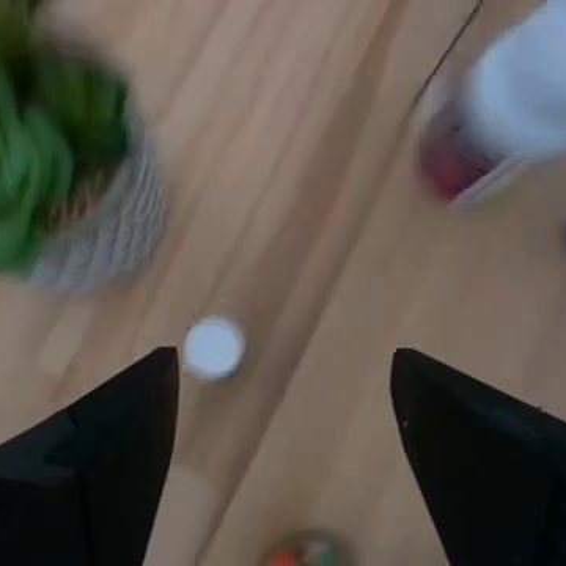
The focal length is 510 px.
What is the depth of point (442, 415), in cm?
8.5
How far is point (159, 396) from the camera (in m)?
0.086
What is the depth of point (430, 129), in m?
0.303
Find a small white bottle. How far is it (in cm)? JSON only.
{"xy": [213, 346], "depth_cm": 29.4}
